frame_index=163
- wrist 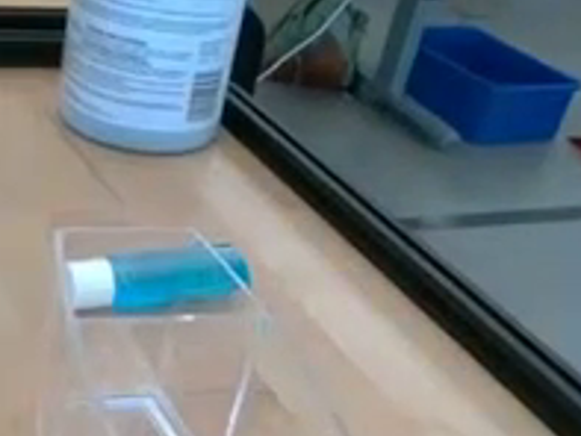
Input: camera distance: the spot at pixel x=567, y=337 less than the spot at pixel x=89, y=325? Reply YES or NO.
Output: NO
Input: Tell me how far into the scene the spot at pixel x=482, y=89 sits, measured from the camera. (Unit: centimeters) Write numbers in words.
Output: three hundred twelve centimetres
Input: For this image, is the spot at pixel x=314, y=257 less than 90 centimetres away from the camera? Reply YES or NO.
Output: YES
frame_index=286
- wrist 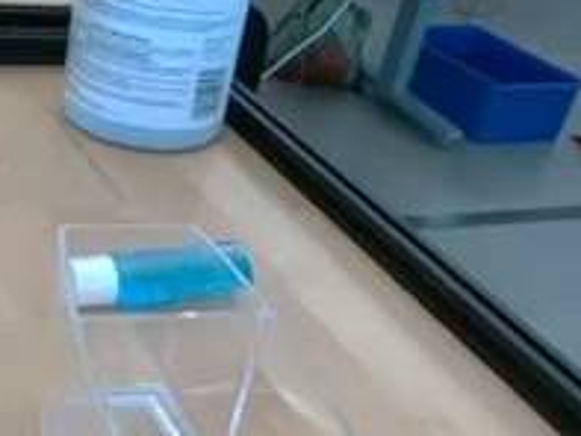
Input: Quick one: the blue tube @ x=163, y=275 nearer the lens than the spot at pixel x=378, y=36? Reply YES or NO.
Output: YES
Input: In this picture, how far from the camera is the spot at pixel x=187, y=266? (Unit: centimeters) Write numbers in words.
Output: forty-five centimetres
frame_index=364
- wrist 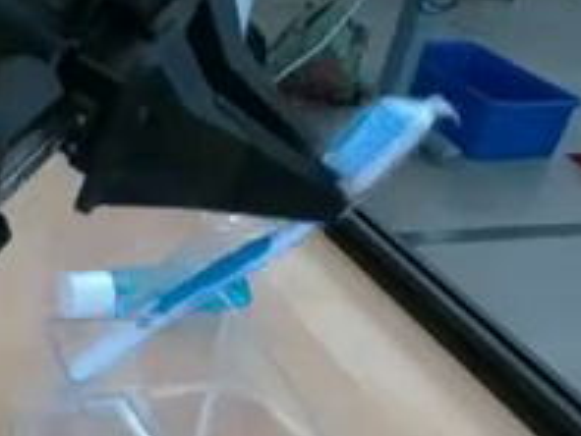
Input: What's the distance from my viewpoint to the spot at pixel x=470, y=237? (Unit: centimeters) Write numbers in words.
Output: two hundred seventy-two centimetres
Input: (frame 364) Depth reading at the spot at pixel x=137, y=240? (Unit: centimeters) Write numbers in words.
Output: fifty-one centimetres
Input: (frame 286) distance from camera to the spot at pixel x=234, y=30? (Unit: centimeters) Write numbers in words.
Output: fifty-nine centimetres
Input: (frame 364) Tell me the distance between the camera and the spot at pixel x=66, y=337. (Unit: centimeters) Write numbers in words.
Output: forty-one centimetres
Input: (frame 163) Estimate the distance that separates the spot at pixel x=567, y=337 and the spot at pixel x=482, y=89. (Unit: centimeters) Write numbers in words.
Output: one hundred eight centimetres
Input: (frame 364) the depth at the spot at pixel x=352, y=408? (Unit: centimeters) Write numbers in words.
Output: forty-two centimetres
